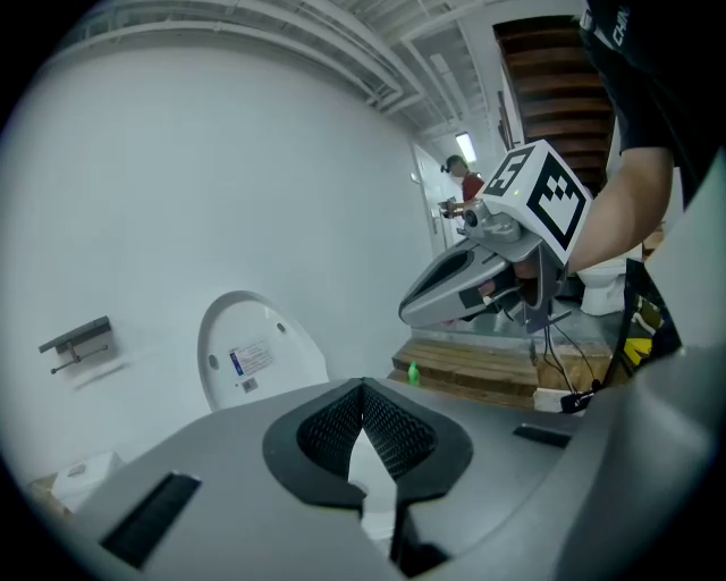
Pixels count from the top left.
For the lid at (x=252, y=361) versus the point at (x=427, y=173), closer to the camera is the lid at (x=252, y=361).
The Euclidean distance from the lid at (x=252, y=361) to the point at (x=494, y=244) measures 70cm.
The range from the camera to the point at (x=342, y=354) is 97cm.
